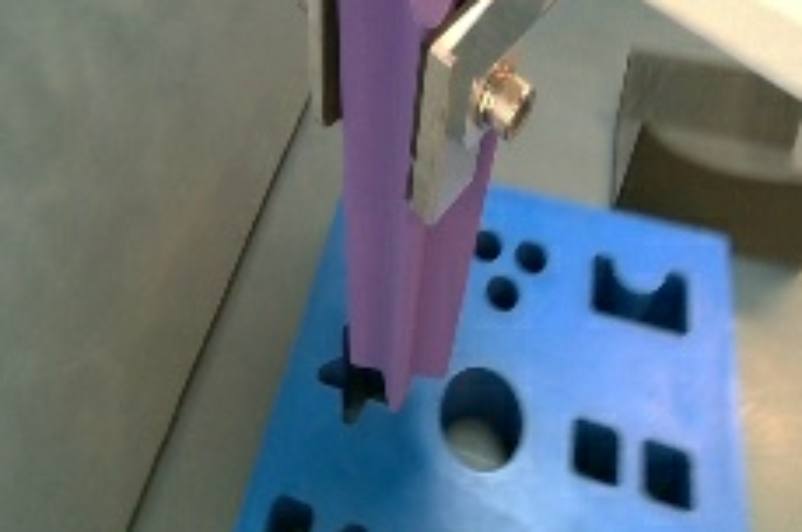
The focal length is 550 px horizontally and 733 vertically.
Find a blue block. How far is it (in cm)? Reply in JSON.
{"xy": [604, 495], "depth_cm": 26.0}
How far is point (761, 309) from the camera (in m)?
0.349
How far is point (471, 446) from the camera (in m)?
0.324
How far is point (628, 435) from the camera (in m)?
0.272
